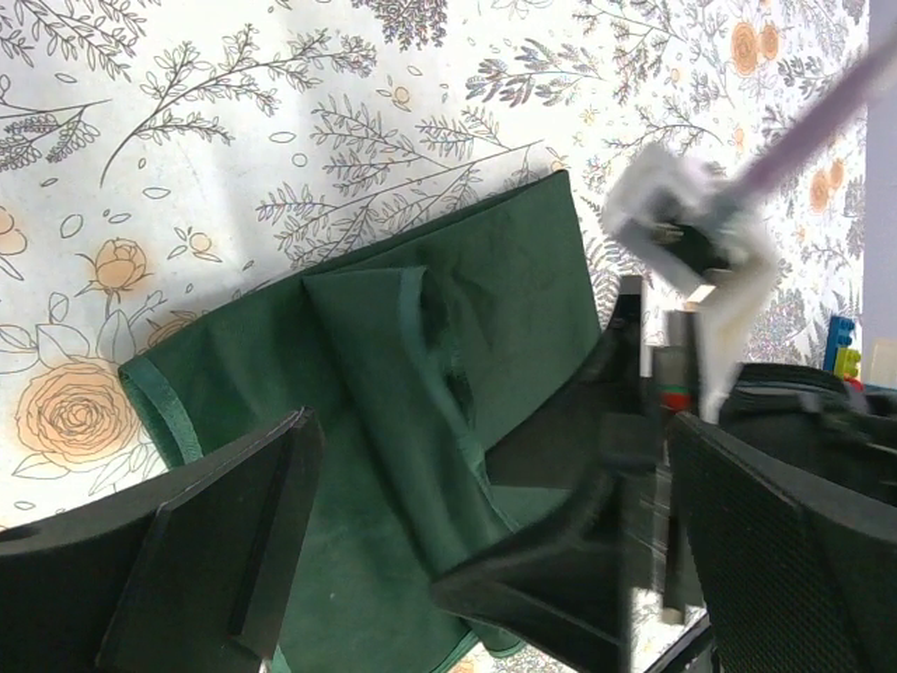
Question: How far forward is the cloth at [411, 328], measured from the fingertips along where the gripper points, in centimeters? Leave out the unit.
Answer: 9.2

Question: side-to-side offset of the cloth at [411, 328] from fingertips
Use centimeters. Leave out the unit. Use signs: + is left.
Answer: 3.6

